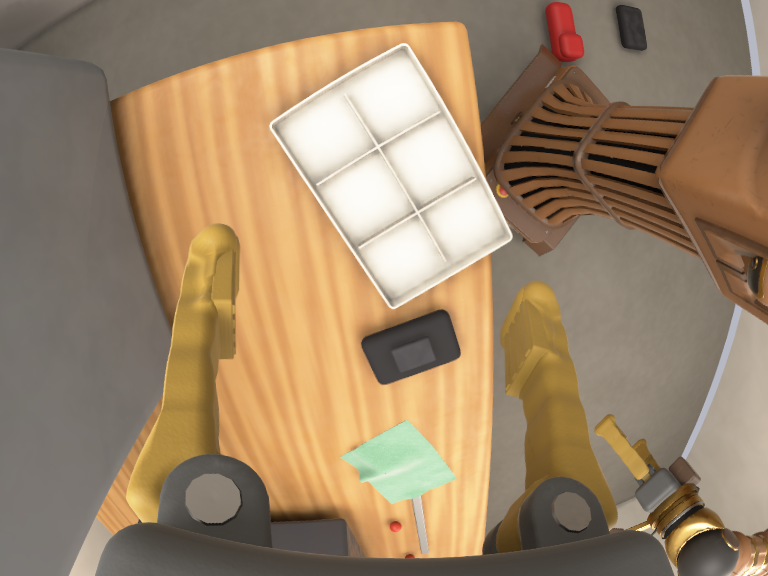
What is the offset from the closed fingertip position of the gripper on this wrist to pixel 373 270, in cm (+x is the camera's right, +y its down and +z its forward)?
(-1.3, -2.3, 39.5)

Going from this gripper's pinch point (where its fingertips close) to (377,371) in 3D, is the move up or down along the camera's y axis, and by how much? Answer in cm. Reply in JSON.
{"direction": "down", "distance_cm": 12.9}

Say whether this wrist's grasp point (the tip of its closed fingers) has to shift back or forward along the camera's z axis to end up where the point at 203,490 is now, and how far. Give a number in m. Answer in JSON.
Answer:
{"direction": "back", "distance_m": 0.087}

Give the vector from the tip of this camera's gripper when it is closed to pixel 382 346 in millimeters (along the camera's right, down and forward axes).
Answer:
(-1, 87, 415)

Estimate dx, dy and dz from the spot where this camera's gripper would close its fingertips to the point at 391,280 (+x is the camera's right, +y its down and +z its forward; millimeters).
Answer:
(12, -9, 403)

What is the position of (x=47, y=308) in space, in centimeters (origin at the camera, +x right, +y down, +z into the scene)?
(-32.9, 2.0, 26.7)

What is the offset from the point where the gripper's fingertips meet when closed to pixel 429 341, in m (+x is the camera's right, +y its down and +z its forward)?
(0.068, 0.079, 0.410)

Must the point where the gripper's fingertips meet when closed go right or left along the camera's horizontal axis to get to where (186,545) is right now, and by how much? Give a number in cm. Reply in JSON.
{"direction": "left", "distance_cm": 2.2}

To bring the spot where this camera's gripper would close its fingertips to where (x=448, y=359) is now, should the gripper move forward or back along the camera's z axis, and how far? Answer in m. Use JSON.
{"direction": "forward", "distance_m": 0.434}

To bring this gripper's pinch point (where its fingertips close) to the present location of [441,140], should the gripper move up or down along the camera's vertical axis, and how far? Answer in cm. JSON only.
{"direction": "up", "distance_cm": 19.3}

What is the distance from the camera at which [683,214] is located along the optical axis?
41.9cm

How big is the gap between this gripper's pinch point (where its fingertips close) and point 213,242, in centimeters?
6.0

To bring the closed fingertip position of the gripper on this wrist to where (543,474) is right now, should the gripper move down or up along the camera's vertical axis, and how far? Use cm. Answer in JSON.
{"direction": "down", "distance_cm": 4.5}

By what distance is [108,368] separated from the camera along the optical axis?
13.78 inches

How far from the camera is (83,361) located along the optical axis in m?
0.309

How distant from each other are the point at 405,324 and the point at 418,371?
8.1 cm

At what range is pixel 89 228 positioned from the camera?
0.347m

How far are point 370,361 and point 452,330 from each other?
0.131 metres

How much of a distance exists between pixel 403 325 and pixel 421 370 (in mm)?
81

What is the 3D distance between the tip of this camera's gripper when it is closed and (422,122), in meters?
0.373
